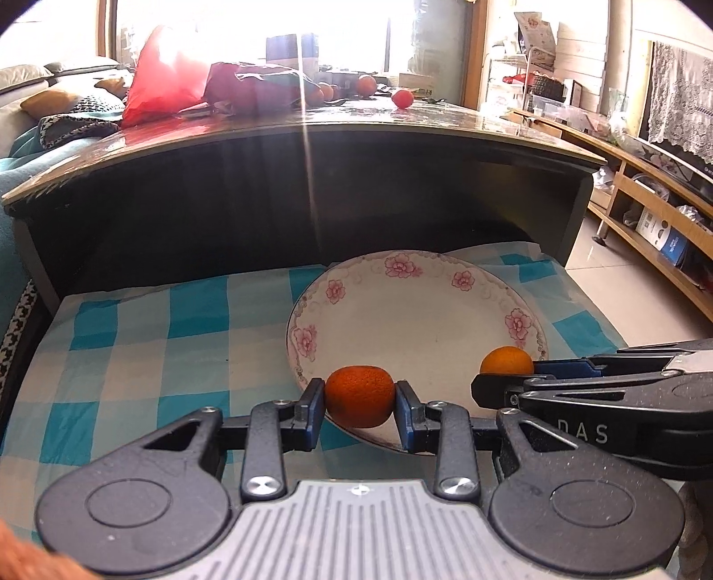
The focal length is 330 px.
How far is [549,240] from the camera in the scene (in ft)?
1.159

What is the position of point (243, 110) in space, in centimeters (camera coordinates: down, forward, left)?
(-18.3, 25.3, 10.6)

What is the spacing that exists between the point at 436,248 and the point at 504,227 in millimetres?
84

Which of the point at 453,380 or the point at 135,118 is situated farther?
the point at 135,118

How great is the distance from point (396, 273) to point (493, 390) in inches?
5.78

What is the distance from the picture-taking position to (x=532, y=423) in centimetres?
8.3

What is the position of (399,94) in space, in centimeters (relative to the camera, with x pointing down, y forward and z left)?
(-26.1, 34.1, -4.9)

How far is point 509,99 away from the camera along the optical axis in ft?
5.137

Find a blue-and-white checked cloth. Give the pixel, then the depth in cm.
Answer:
(134, 339), 23.1 cm

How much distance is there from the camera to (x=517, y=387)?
0.139m

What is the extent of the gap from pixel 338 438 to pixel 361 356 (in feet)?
0.198

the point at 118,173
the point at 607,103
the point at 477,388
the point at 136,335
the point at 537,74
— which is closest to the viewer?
the point at 477,388

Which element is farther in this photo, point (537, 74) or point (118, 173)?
point (537, 74)

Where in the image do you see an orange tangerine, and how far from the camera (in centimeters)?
(359, 402), 13.2 centimeters

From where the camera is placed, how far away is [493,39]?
148.6 cm

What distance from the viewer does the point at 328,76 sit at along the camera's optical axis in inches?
18.43

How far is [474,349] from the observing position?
0.762ft

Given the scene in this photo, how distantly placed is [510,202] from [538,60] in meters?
1.797

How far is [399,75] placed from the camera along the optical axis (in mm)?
609
